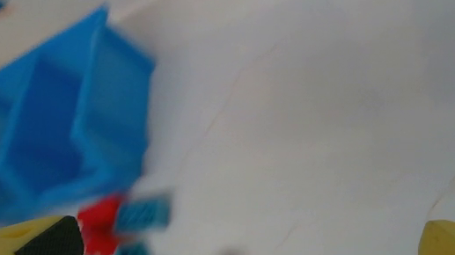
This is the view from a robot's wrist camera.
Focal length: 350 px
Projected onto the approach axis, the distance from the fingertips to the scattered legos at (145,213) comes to 23cm.
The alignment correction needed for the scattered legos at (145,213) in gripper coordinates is 12cm left and 21cm down.
